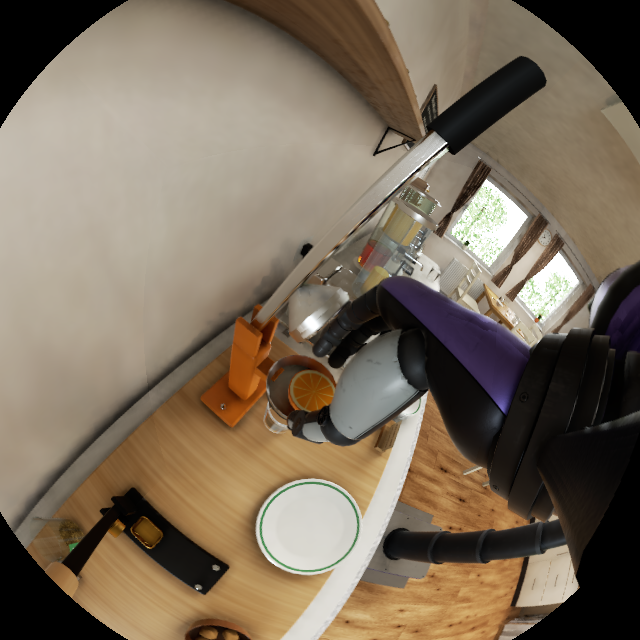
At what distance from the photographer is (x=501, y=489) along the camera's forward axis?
0.052 meters

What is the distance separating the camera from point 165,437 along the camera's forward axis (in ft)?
1.037

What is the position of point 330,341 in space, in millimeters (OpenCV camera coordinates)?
(14, 29, 305)

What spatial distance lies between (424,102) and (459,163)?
108.19 inches

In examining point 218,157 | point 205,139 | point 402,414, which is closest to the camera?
point 205,139

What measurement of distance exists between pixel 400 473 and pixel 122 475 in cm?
63.1

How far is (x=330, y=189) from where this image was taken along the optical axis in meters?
0.590

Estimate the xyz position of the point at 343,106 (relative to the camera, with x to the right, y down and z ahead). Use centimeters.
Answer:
(5.1, -46.7, 33.2)

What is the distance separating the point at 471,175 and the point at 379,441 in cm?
372.5

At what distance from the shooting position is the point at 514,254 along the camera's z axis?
2.520 metres

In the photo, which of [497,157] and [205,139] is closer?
[205,139]

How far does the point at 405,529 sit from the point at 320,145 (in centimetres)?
164.2

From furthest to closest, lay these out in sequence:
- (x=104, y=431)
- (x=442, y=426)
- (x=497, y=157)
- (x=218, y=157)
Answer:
(x=497, y=157) > (x=442, y=426) > (x=104, y=431) > (x=218, y=157)

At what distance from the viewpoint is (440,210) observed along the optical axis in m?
2.907

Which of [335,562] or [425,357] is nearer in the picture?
[425,357]

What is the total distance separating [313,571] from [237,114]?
73.7cm

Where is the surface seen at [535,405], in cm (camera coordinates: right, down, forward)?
(7.5, 3.0, 4.8)

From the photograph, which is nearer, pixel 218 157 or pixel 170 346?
pixel 218 157

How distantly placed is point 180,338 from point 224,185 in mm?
325

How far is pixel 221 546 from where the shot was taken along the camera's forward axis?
0.721 feet

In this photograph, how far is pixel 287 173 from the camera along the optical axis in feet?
1.259

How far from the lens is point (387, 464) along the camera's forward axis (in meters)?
0.476

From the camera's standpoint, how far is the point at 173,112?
0.420ft
